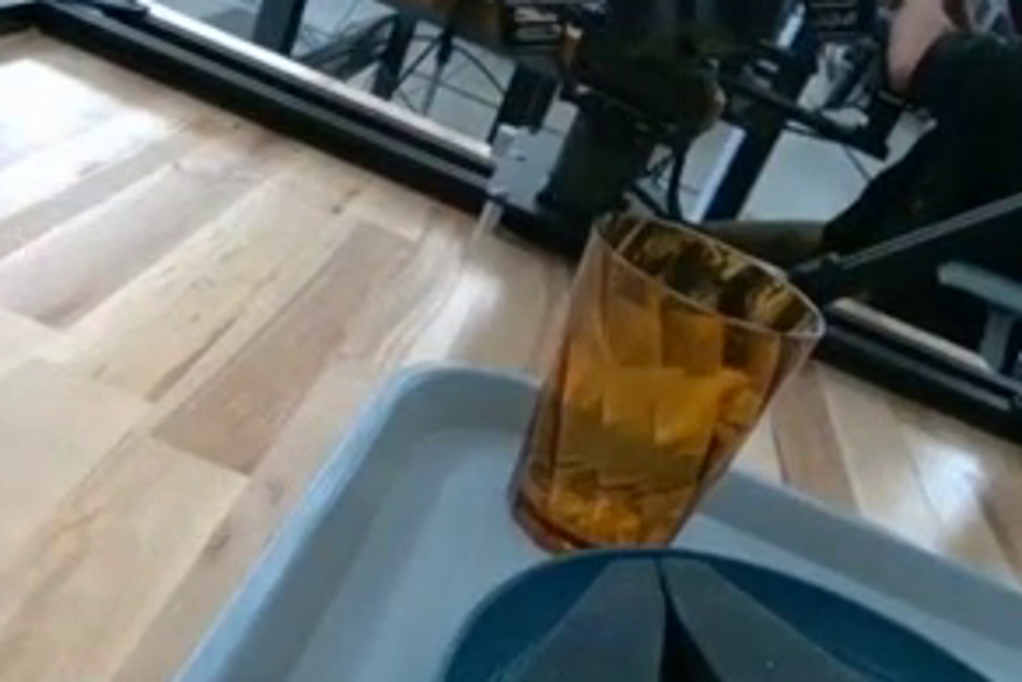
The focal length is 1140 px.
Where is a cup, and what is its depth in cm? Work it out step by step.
Location: (691, 327)
Edge pixels: (550, 366), (749, 432)
Span in the image = sqrt((749 - 550)**2 + (432 - 366)**2) = 210 px
True span ~ 8.0 cm
Distance = focal length * true span / span in the image = 1140 * 8.0 / 210 = 43.4 cm
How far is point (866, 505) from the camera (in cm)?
58.9
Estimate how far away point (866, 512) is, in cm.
58.4
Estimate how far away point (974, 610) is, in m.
0.520
